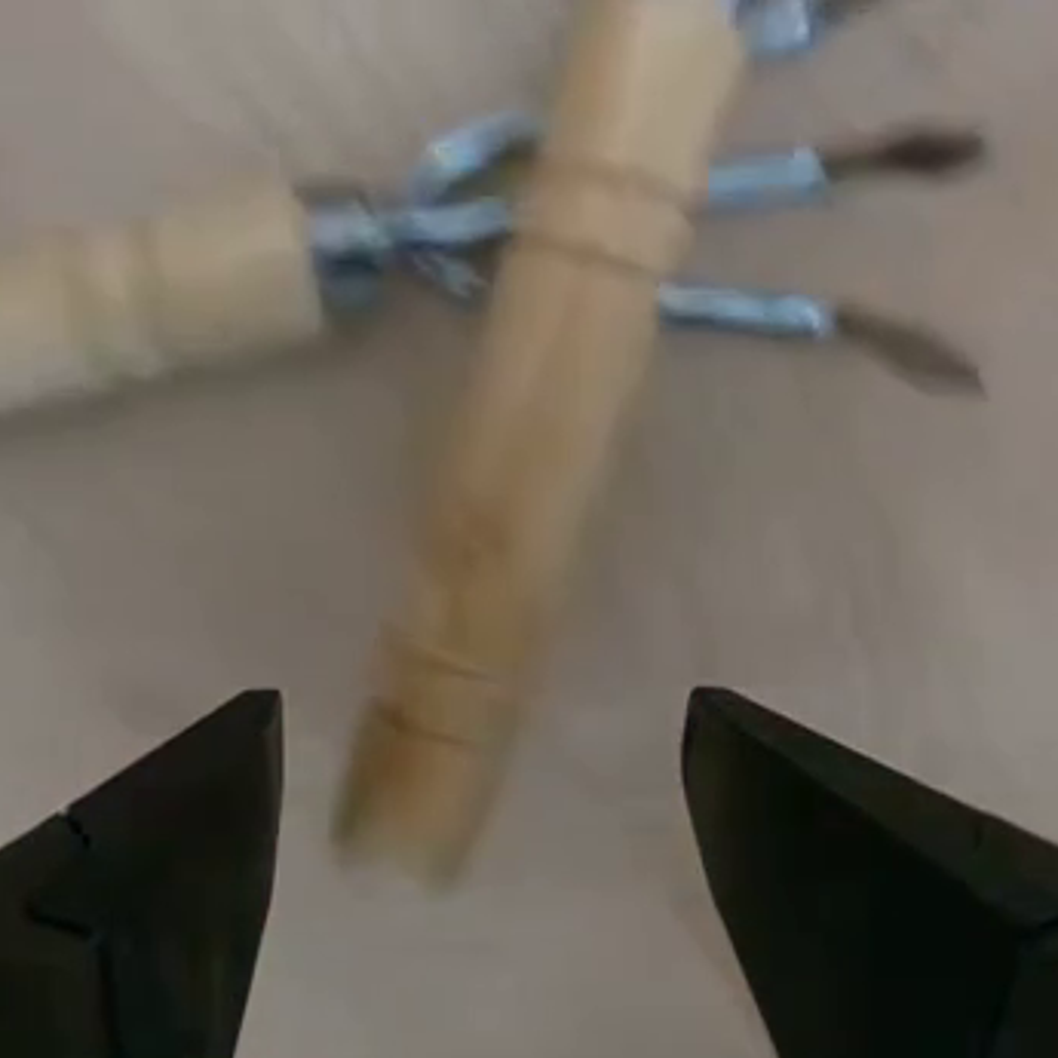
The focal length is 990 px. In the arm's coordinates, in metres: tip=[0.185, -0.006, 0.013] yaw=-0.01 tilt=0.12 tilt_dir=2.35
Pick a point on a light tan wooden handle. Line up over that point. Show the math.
Light tan wooden handle: at (660, 56)
Spot straight below the gripper: (477, 689)
Error right in the image ≈ 0.016 m
Error up in the image ≈ 0.070 m
Image right, in the arm's axes = (cos(yaw), sin(yaw)) = (cos(-0.01), sin(-0.01)) = (1.000, -0.010)
Image up, in the arm's axes = (-sin(yaw), cos(yaw)) = (0.010, 1.000)
Move = error right * image right + error up * image up = 0.016 * (1.000, -0.010) + 0.070 * (0.010, 1.000) = (0.017, 0.070) m
New position = tip + move = (0.185, -0.006) + (0.017, 0.070) = (0.202, 0.064) m
Distance to move = sqrt(0.017^2 + 0.070^2) = 0.072 m
Already lined up (within 0.02 m)? 0.072 >= 0.02, so no
